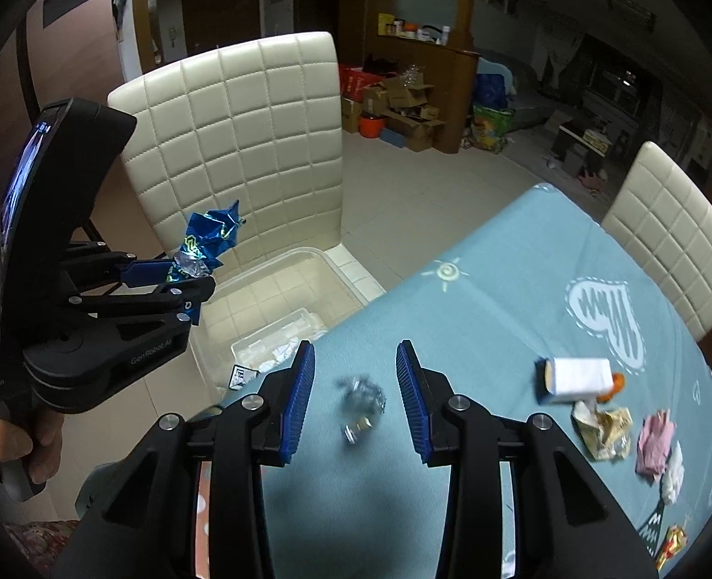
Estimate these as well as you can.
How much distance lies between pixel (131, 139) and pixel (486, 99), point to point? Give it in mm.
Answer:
Roughly 2615 mm
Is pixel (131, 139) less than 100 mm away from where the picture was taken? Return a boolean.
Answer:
False
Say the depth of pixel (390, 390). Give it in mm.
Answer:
Roughly 207 mm
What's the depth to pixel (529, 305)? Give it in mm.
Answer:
Roughly 256 mm
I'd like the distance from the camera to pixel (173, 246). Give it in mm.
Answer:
Roughly 436 mm
